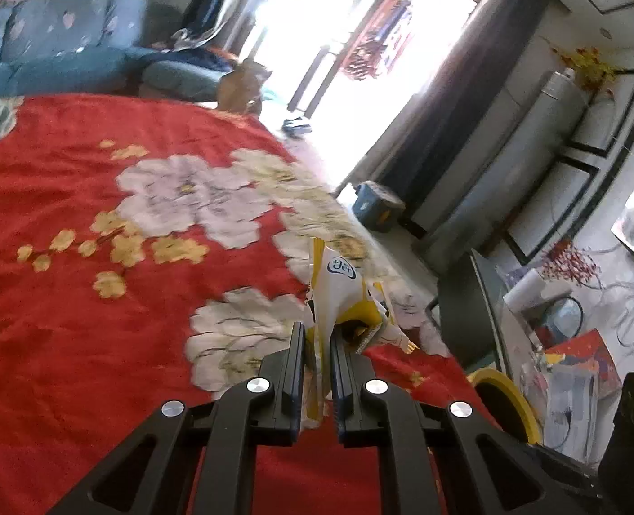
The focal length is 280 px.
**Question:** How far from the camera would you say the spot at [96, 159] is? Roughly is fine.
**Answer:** 0.21 m

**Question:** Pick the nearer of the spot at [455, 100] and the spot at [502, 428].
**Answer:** the spot at [502, 428]

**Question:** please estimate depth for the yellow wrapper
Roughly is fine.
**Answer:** 0.11 m

